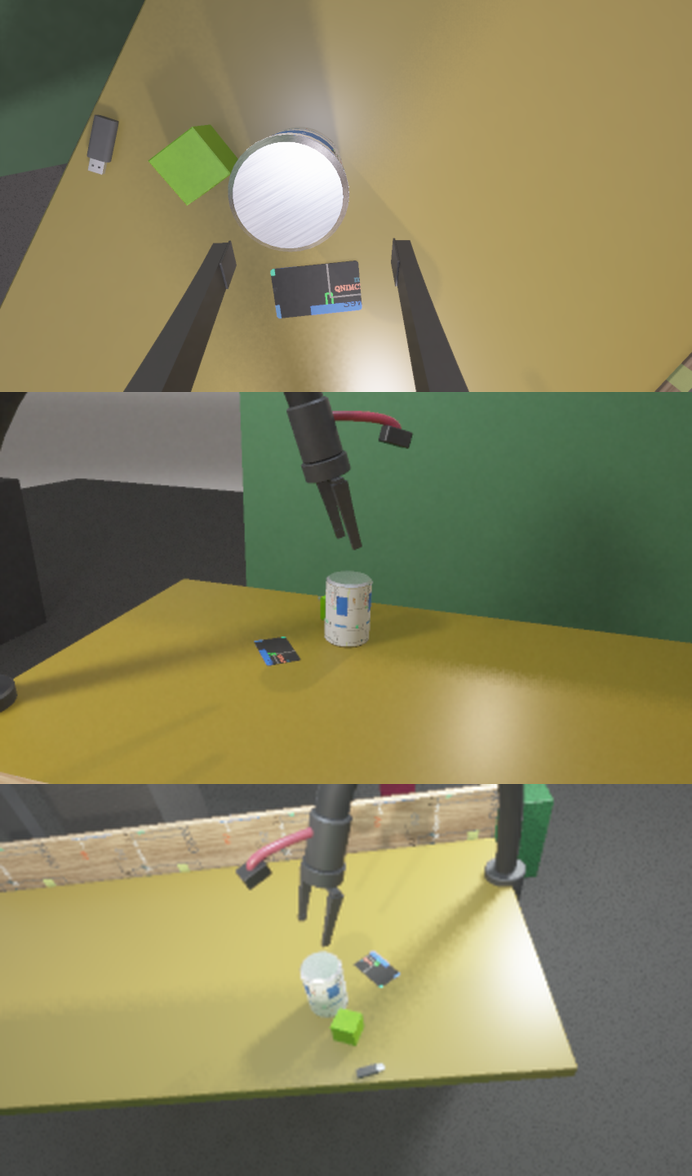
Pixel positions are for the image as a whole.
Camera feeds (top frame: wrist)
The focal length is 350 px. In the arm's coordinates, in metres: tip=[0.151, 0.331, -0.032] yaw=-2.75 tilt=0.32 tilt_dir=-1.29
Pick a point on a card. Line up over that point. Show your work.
Card: at (317, 289)
Spot straight below the gripper: (317, 210)
Offset right in the image ≈ -0.006 m
Offset up in the image ≈ -0.112 m
Image right, in the arm's axes = (cos(yaw), sin(yaw)) = (cos(-2.75), sin(-2.75)) = (-0.924, -0.382)
Image up, in the arm's axes = (-sin(yaw), cos(yaw)) = (0.382, -0.924)
Move = offset right · image right + offset up · image up = -0.006 · (-0.924, -0.382) + (-0.112) · (0.382, -0.924) = (-0.037, 0.106) m
New position = tip + move = (0.151, 0.331) + (-0.037, 0.106) = (0.114, 0.437) m
Length of the move = √((-0.037)² + 0.106²) = 0.112 m
Lined up before moving (within 0.02 m)? 0.112 ≥ 0.02, so no
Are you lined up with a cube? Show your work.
Cube: at (195, 162)
Spot straight below the gripper: (317, 210)
Offset right in the image ≈ -0.095 m
Offset up in the image ≈ 0.022 m
Image right, in the arm's axes = (cos(yaw), sin(yaw)) = (cos(-2.75), sin(-2.75)) = (-0.924, -0.382)
Image up, in the arm's axes = (-sin(yaw), cos(yaw)) = (0.382, -0.924)
Move = offset right · image right + offset up · image up = -0.095 · (-0.924, -0.382) + 0.022 · (0.382, -0.924) = (0.096, 0.016) m
New position = tip + move = (0.151, 0.331) + (0.096, 0.016) = (0.247, 0.347) m
Length of the move = √(0.096² + 0.016²) = 0.097 m
Lined up (within 0.02 m)? 0.097 ≥ 0.02, so no
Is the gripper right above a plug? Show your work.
Plug: at (101, 143)
Spot straight below the gripper: (317, 210)
Offset right in the image ≈ -0.184 m
Offset up in the image ≈ 0.034 m
Image right, in the arm's axes = (cos(yaw), sin(yaw)) = (cos(-2.75), sin(-2.75)) = (-0.924, -0.382)
Image up, in the arm's axes = (-sin(yaw), cos(yaw)) = (0.382, -0.924)
Move = offset right · image right + offset up · image up = -0.184 · (-0.924, -0.382) + 0.034 · (0.382, -0.924) = (0.183, 0.039) m
New position = tip + move = (0.151, 0.331) + (0.183, 0.039) = (0.334, 0.370) m
Length of the move = √(0.183² + 0.039²) = 0.187 m
Lined up (within 0.02 m)? 0.187 ≥ 0.02, so no
